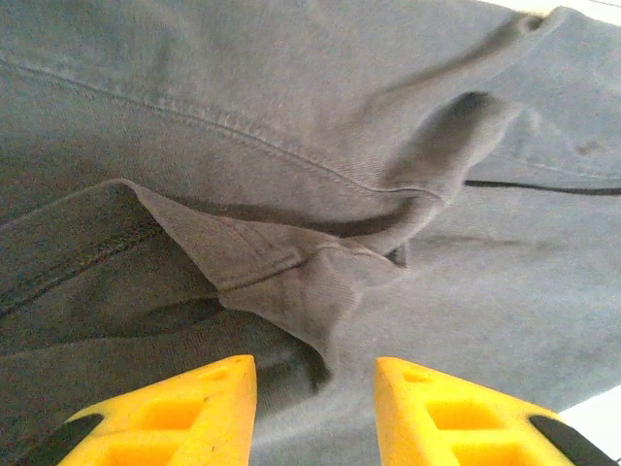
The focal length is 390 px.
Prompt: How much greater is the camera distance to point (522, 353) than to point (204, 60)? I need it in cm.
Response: 6.9

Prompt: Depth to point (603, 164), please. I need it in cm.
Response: 25.7

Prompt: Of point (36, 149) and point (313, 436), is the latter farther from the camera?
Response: yes

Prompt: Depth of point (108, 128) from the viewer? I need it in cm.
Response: 12.3

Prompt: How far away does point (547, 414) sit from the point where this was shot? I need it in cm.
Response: 6.6

